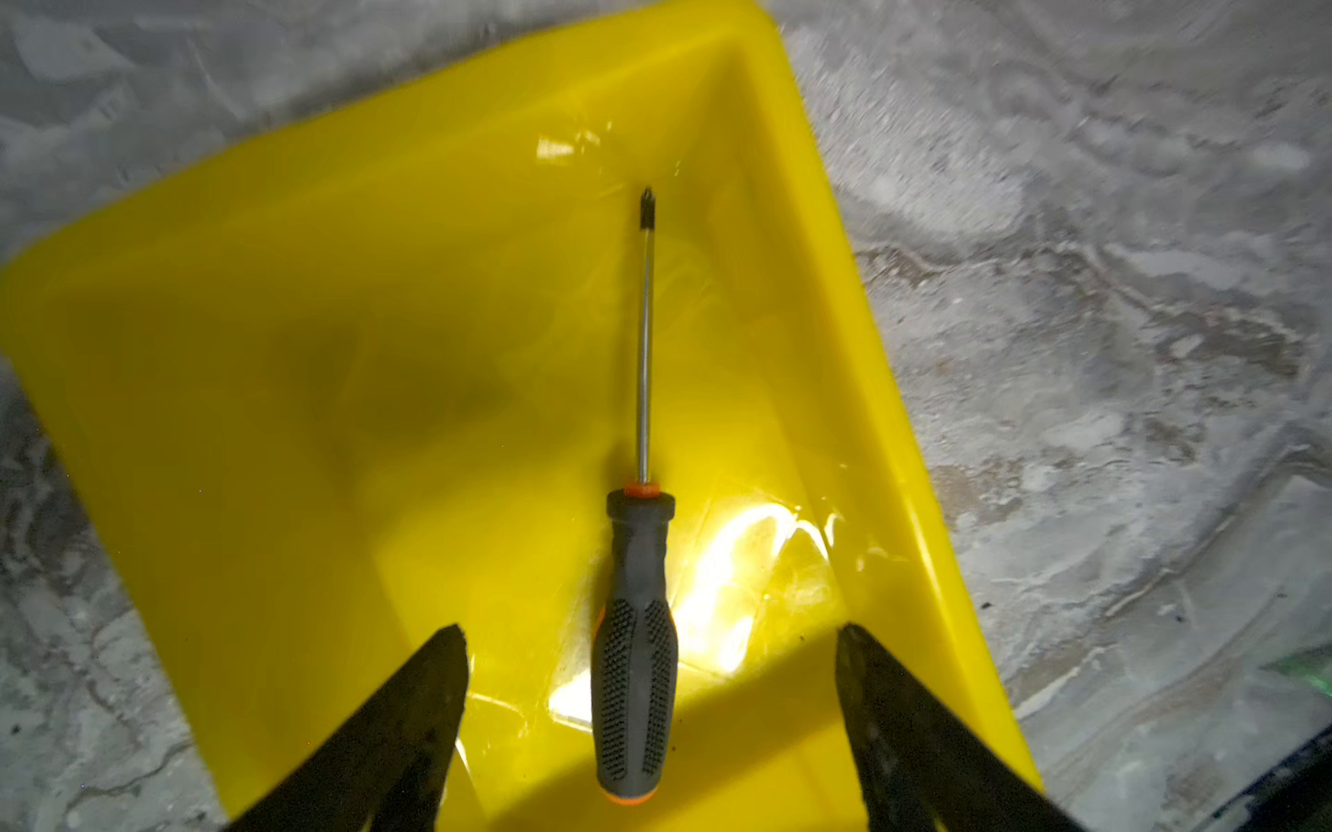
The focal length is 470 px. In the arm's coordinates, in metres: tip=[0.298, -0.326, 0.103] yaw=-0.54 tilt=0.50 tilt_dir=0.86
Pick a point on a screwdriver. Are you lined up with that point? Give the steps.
Screwdriver: at (635, 648)
Spot straight below the gripper: (637, 565)
Gap right in the image ~ -0.001 m
Gap up in the image ~ -0.024 m
Image right, in the arm's axes = (cos(yaw), sin(yaw)) = (cos(-0.54), sin(-0.54)) = (0.858, -0.514)
Image up, in the arm's axes = (-sin(yaw), cos(yaw)) = (0.514, 0.858)
Move = gap right * image right + gap up * image up = -0.001 * (0.858, -0.514) + (-0.024) * (0.514, 0.858) = (-0.013, -0.020) m
Target = tip + move = (0.298, -0.326) + (-0.013, -0.020) = (0.285, -0.346) m
Distance to move = sqrt((-0.013)**2 + (-0.020)**2) = 0.024 m
Lined up (within 0.02 m)? 0.024 >= 0.02, so no
